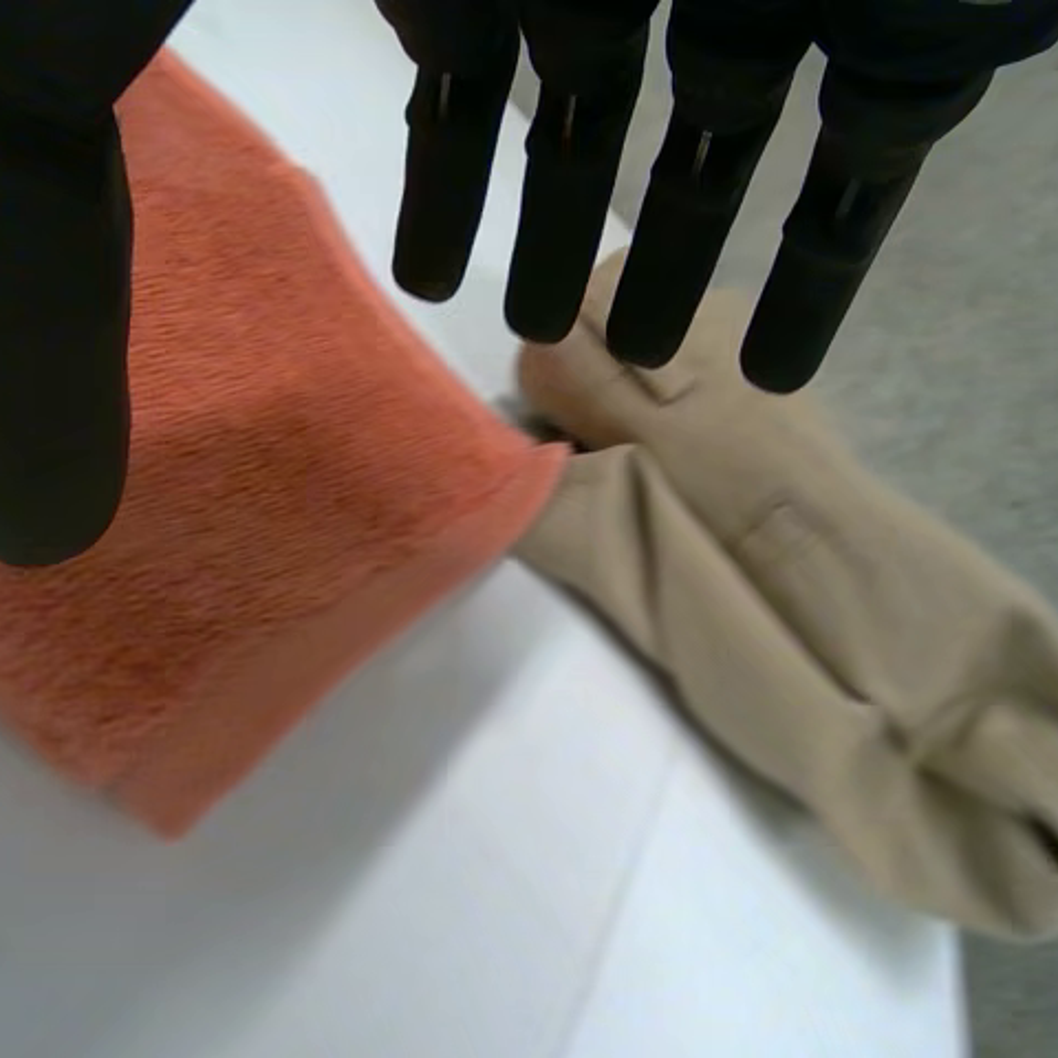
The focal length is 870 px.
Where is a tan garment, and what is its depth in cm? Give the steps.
Pixel: (856, 651)
Endpoints: (715, 732), (931, 516)
Span in the image = √((931 - 715)² + (732 - 516)²) = 305 px
Real span ≈ 8.3 cm
Depth = focal length · real span / span in the image = 870 · 8.3 / 305 = 23.7 cm
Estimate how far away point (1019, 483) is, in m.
0.60
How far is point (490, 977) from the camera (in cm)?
16.9
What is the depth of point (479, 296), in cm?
37.0
